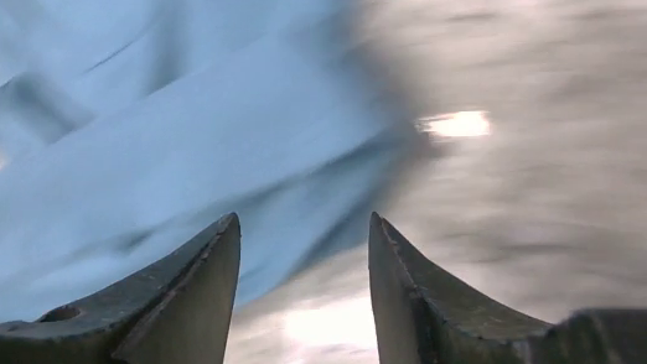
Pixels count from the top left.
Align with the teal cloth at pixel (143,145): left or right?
Left.
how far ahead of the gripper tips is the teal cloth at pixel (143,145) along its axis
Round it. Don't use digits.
Three inches.
